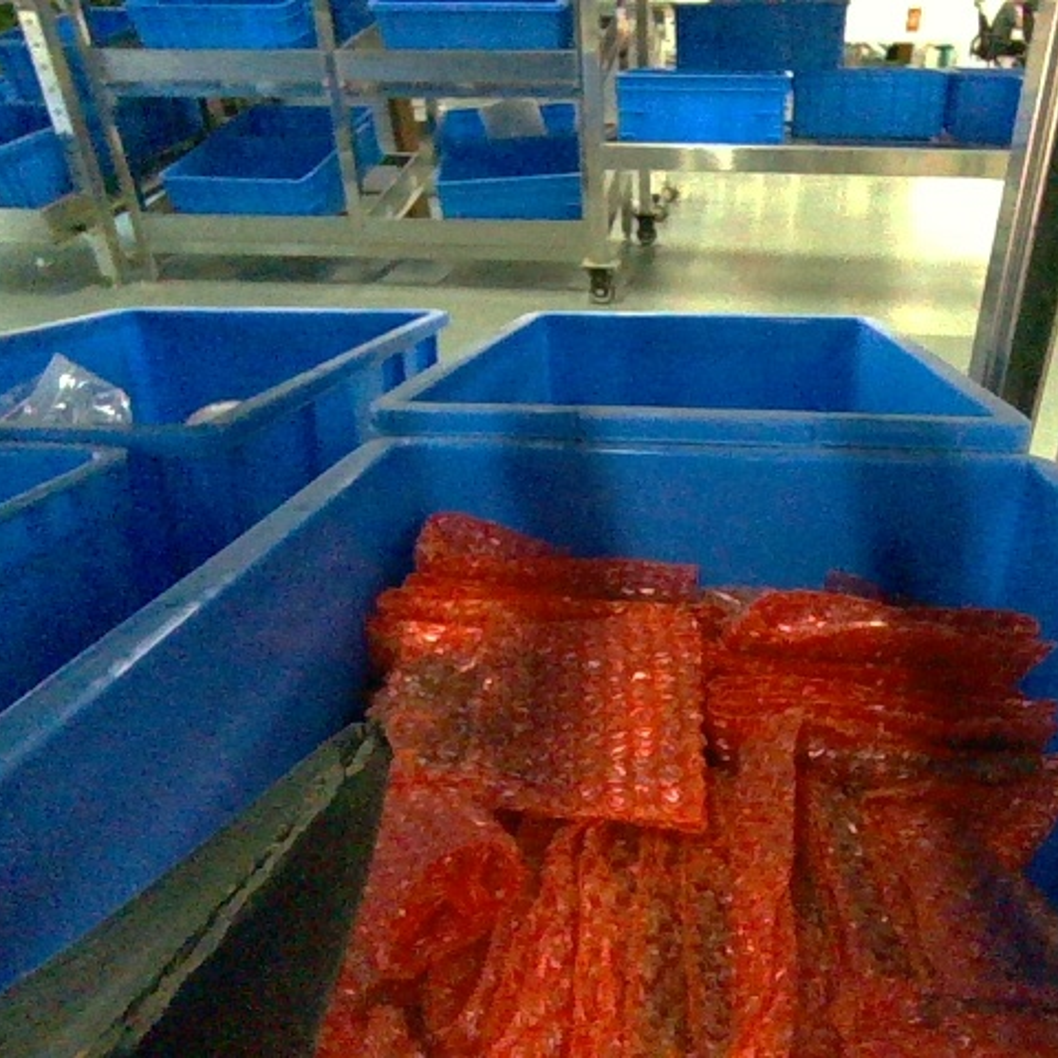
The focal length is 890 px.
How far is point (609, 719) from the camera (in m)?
0.34
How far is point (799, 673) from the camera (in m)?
0.38
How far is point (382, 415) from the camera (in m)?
0.48
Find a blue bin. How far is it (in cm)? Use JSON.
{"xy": [155, 737], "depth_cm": 25.5}
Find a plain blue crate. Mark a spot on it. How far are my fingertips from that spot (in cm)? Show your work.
Where the fingertips would meet: pixel (737, 750), depth ≈ 10.1 cm
Plain blue crate: pixel (567, 375), depth ≈ 91.9 cm
Ahead = object depth − fingertip depth = 91.9 − 10.1 = 81.8 cm
Right of the fingertips ≈ -10.4 cm
Down from the fingertips ≈ -20.3 cm
Total distance = √(ahead² + right² + down²) = √(81.8² + (-10.4)² + (-20.3)²) = 84.9 cm
